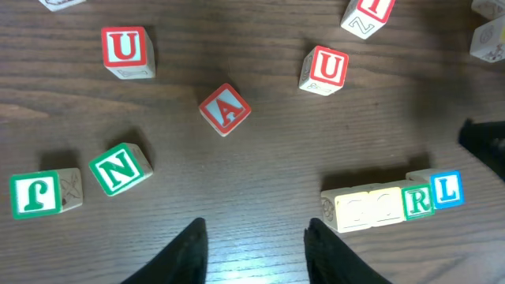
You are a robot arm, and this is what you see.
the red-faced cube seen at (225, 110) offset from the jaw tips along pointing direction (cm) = 11.6
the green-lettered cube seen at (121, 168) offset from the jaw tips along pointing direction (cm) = 8.5
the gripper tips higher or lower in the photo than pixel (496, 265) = higher
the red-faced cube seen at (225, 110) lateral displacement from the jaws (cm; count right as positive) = -2.1
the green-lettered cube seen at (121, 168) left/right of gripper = left
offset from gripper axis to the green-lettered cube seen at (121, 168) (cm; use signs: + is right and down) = (-9.4, 2.5)
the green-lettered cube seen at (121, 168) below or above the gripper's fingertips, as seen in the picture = above
